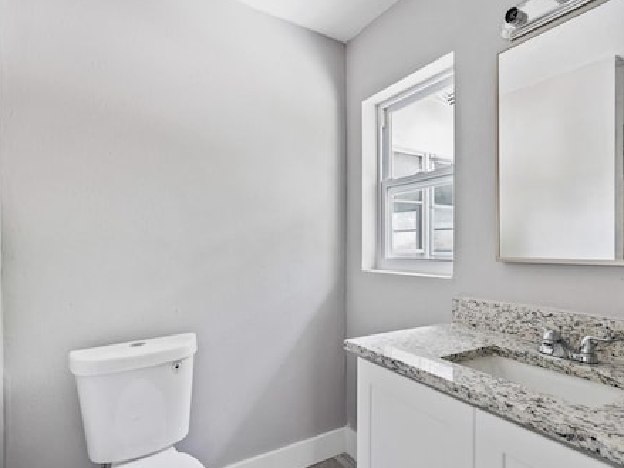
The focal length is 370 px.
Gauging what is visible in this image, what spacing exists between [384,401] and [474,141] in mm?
1026

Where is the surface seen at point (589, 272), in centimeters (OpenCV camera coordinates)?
(83, 12, 105)

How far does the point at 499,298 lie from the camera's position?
1307mm

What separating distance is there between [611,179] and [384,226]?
116cm

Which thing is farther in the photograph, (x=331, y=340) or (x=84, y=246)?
(x=331, y=340)

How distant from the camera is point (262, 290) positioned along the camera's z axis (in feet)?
6.20

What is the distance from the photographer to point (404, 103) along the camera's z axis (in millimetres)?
1995

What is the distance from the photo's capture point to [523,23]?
1.22 meters

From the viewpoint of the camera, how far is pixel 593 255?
103 cm

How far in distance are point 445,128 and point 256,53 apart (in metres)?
1.02

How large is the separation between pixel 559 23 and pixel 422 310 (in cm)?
116

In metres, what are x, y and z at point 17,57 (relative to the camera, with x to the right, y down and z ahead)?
(-1.05, -0.63, 1.45)

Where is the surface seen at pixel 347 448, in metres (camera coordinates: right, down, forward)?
(0.21, 1.23, 2.06)

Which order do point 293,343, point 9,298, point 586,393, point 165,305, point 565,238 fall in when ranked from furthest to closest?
1. point 293,343
2. point 165,305
3. point 9,298
4. point 565,238
5. point 586,393

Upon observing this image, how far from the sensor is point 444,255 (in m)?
1.81

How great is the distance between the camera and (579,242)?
1.07 meters

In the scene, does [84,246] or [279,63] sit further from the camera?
[279,63]

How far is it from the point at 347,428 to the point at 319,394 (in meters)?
0.29

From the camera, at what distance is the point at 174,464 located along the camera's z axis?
128 cm

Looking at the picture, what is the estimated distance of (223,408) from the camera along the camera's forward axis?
5.80 ft

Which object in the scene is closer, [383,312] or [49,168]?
[49,168]

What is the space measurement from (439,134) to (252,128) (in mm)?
949

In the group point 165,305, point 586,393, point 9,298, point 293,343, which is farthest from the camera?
point 293,343
